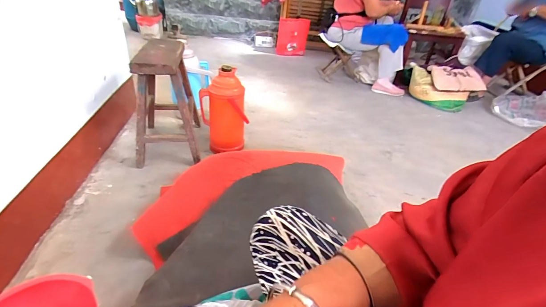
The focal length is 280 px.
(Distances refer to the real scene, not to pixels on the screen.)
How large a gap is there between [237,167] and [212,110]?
38.7 cm

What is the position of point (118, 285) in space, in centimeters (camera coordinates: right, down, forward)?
(-42.1, 36.1, 77.3)

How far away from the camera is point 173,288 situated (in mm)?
596

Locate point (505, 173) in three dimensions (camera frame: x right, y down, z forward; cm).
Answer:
(17.2, 1.5, 21.0)

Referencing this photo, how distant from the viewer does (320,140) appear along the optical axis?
4.988ft

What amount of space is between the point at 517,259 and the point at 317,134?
140.2 cm

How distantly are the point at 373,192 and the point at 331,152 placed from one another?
1.153ft

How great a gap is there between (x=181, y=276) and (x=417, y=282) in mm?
494

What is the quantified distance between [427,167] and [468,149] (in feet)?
1.55

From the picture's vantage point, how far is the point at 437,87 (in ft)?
6.96

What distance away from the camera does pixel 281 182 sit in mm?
849

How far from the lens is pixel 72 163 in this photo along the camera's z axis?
1068 millimetres

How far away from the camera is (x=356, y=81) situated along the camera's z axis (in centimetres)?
249.6

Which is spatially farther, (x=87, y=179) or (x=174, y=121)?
(x=174, y=121)

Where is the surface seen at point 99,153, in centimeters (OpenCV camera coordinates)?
(-73.6, -0.1, 120.6)

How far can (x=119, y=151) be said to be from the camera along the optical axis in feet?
4.12

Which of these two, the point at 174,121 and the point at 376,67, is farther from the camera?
the point at 376,67

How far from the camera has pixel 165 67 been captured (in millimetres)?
954

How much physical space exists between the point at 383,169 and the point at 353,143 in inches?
8.56

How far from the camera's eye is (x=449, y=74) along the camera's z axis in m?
2.15

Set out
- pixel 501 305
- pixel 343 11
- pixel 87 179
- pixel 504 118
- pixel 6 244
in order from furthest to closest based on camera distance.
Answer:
1. pixel 343 11
2. pixel 504 118
3. pixel 87 179
4. pixel 6 244
5. pixel 501 305

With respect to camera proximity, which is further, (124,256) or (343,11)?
(343,11)

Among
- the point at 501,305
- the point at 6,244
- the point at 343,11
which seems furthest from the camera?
the point at 343,11
